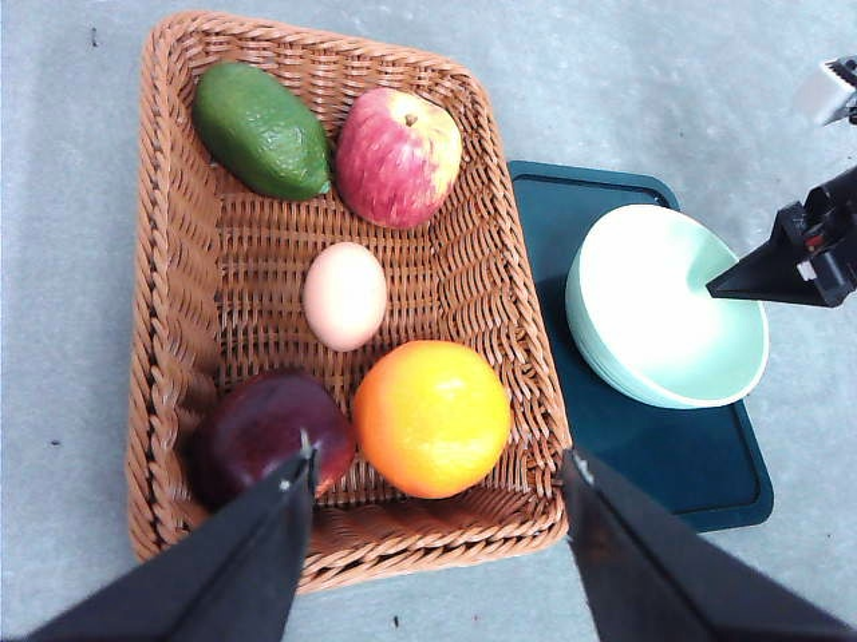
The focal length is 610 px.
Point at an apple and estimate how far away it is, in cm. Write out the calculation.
Position in the image: (399, 141)
Endpoints: (369, 220), (423, 99)
Span in pixels = sqrt((423 - 369)**2 + (220 - 99)**2) = 133 px
True span ~ 7.5 cm
Distance = focal length * true span / span in pixels = 610 * 7.5 / 133 = 34.4 cm
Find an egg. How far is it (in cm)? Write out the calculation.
Position in the image: (343, 286)
Endpoints: (344, 242), (344, 351)
Span in pixels = 351 - 242 = 109 px
True span ~ 5.8 cm
Distance = focal length * true span / span in pixels = 610 * 5.8 / 109 = 32.5 cm
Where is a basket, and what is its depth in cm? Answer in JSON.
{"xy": [224, 250], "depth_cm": 33.8}
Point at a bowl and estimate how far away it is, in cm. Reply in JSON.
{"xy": [674, 347], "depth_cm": 42.0}
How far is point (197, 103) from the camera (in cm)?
32.4
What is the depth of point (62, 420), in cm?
28.8
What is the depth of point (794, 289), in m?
0.371
